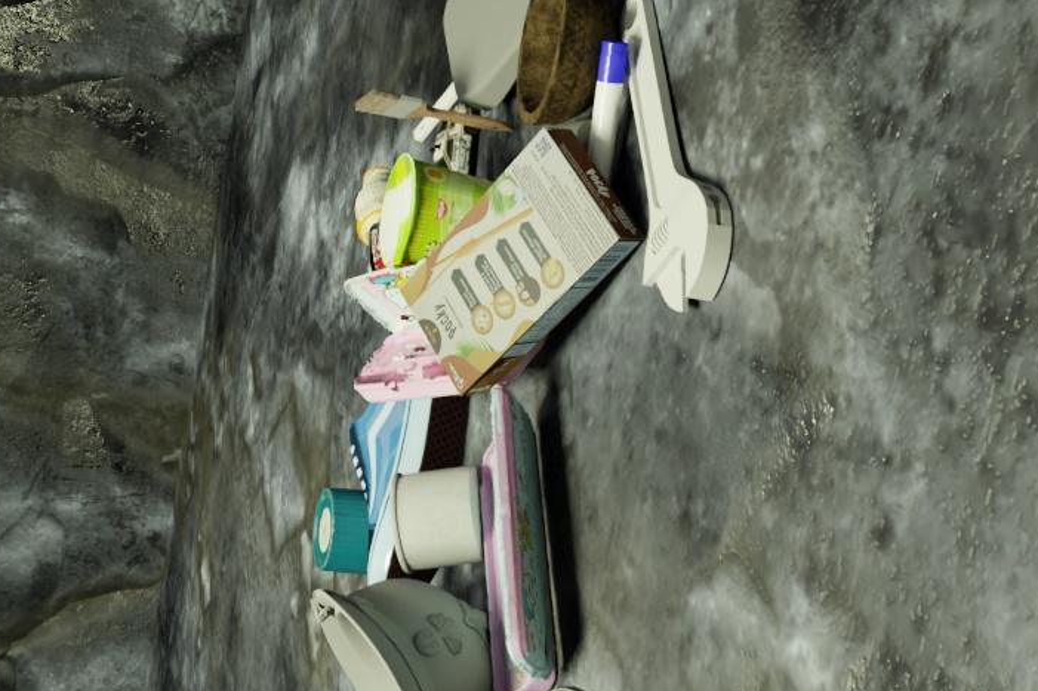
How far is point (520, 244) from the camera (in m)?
0.975
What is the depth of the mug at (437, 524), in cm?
113.7
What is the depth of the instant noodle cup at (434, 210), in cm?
116.8
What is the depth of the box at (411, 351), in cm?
112.0
